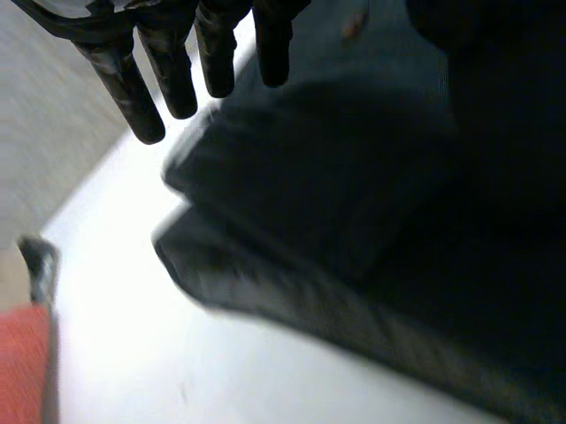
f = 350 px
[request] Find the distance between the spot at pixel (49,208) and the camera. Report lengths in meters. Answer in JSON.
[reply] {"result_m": 0.562}
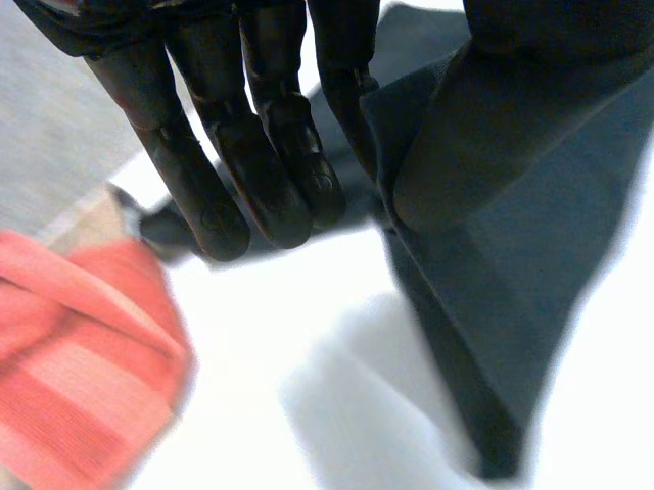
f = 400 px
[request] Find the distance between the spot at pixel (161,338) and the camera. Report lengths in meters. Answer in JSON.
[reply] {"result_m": 0.272}
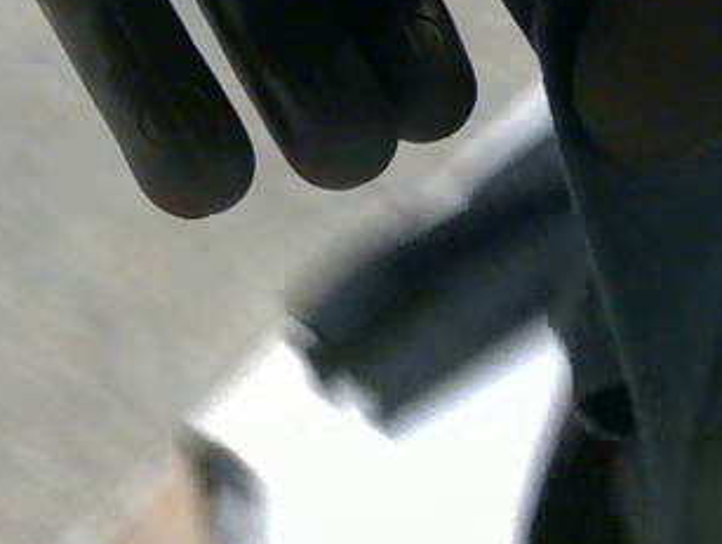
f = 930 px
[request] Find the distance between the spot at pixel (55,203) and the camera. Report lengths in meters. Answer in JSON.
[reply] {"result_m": 0.602}
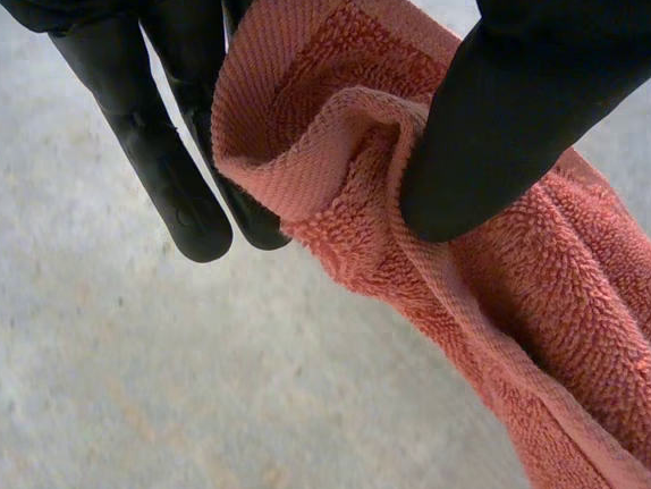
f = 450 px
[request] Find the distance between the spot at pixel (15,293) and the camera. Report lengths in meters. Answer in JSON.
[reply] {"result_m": 0.665}
